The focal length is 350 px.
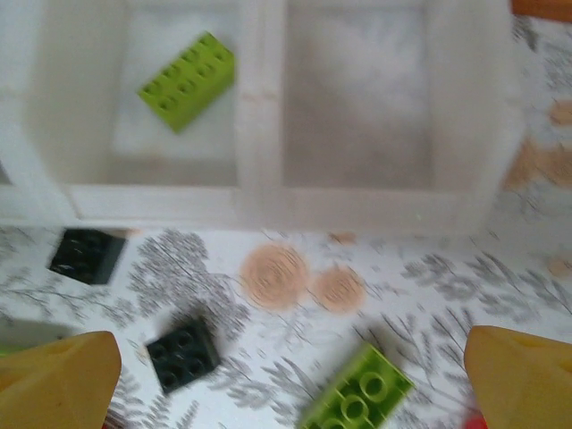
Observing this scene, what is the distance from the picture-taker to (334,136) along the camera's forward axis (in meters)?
0.24

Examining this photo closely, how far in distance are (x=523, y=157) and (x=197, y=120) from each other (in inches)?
8.78

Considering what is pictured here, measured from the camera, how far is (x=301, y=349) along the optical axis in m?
0.21

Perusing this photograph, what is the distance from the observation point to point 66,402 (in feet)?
0.24

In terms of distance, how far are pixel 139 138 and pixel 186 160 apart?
0.04 metres

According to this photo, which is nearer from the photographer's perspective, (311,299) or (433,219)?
(433,219)

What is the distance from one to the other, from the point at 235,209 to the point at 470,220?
12.7 centimetres

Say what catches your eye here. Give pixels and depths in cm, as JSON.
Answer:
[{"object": "tilted green brick", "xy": [357, 398], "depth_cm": 18.8}]

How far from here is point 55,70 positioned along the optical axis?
184 millimetres

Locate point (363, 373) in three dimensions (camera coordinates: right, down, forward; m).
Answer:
(0.042, 0.089, 0.193)

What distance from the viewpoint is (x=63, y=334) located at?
21.9 cm

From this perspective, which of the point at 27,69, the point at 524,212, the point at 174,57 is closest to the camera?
the point at 27,69

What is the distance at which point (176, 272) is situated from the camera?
22.5 cm

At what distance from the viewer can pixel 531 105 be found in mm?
240

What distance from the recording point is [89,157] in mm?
217

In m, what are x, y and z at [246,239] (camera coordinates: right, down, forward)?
(-0.028, 0.017, 0.228)

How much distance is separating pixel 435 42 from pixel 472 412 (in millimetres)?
236

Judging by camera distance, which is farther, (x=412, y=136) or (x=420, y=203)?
(x=412, y=136)
